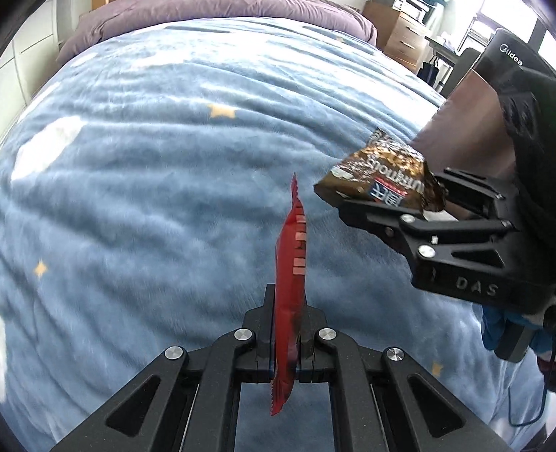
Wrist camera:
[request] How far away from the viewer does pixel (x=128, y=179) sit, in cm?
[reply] Roughly 14.6 cm from the viewpoint.
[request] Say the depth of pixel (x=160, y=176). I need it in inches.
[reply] It's 6.0 in away.
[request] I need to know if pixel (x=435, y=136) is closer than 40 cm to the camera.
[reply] yep
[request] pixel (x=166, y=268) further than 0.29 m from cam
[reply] nope
